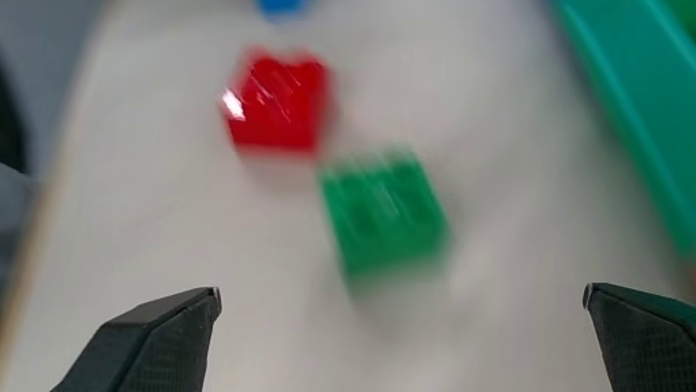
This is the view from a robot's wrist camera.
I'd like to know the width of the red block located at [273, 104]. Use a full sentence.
The width across the red block located at [273, 104] works out to 0.038 meters.
